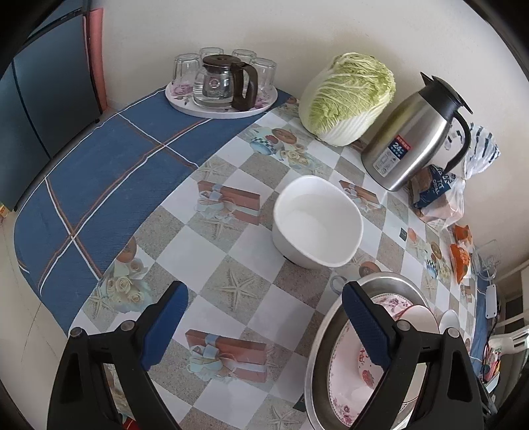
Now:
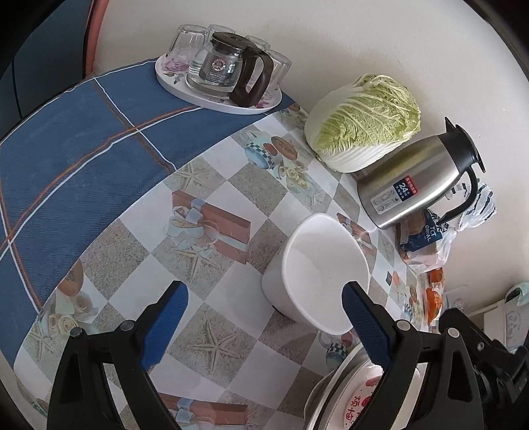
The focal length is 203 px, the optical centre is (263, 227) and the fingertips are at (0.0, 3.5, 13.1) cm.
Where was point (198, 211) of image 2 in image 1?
[218, 192]
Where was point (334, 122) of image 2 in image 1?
[317, 105]
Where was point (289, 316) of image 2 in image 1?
[300, 264]
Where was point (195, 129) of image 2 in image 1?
[208, 136]
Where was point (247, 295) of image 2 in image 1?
[261, 248]
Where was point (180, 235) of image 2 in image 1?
[206, 210]
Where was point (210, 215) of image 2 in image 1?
[228, 194]
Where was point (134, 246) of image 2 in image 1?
[173, 222]
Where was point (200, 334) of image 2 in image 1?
[224, 278]
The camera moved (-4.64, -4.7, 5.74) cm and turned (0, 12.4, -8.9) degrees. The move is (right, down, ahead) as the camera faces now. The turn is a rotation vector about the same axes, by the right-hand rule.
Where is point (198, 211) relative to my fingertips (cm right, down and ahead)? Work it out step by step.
Same point in image 1: (218, 192)
Lens distortion: small
With the camera's turn undone = (218, 192) rotated by (0, -12.4, 8.9) degrees = (176, 179)
Parallax in y = 179 - 211 = -32 px
Pixels from centre = 179 - 227 = -48 px
Depth = (focal length * move down - pixels from centre * move ahead) / parallax = (203 * (-4.7) - (-48) * 5.74) / (-32) = (-954.1 - (-275.52)) / (-32) = -678.58 / (-32) = 21.2 cm
Right of the camera: about -7.0 cm
Down from the camera: about -1.7 cm
From the fingertips = (right, down, depth) - fingertips = (-7.0, -1.7, 21.2) - (0.0, 3.5, 13.1) = (-7.0, -5.2, 8.1) cm
Between the fingers? no
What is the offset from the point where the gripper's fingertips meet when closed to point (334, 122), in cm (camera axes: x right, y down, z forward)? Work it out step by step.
Same point in image 1: (317, 105)
Lens distortion: too large to triangulate
Depth by eye: about 26.6 cm
Right of the camera: about 10.7 cm
Down from the camera: about -15.9 cm
From the fingertips = (right, down, depth) - fingertips = (10.7, -15.9, 26.6) - (0.0, 3.5, 13.1) = (10.7, -19.4, 13.5) cm
Between the fingers? no
